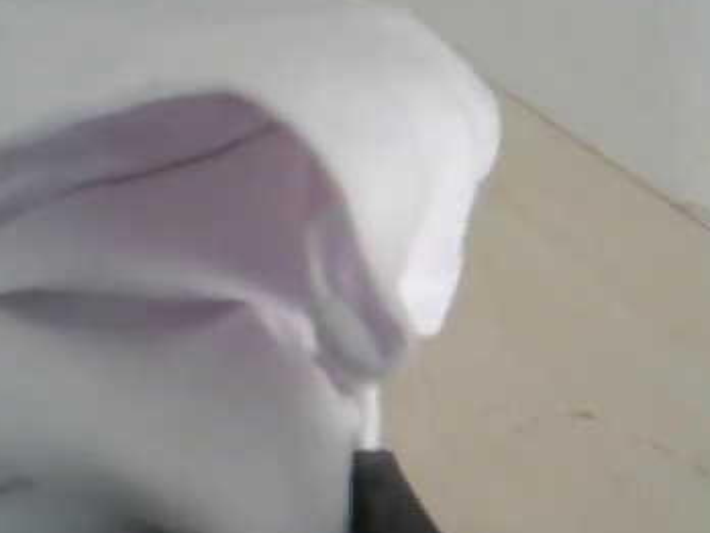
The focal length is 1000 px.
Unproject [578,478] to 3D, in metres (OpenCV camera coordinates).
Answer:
(0.089, 0.085, 0.409)

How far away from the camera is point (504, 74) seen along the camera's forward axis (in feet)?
1.661

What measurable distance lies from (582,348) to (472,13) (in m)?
0.170

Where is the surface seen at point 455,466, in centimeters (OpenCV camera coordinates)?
(4.0, 8.0, 40.5)

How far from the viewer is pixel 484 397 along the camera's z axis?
0.423 meters

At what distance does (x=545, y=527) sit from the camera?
396 mm

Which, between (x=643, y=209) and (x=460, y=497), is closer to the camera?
(x=460, y=497)

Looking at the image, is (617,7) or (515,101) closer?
(617,7)

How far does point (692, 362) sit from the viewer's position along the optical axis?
0.443 metres

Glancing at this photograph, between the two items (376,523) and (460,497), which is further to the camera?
(460,497)

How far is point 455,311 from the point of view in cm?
44.3

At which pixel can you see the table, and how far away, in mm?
[635, 485], 410 mm

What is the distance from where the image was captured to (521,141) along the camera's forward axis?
19.66 inches

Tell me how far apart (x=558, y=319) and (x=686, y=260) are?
72 millimetres

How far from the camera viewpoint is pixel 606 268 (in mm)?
465

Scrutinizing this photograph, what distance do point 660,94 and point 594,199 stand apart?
0.201ft

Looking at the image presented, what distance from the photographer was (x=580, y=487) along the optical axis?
40.7cm

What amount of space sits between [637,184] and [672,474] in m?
0.146
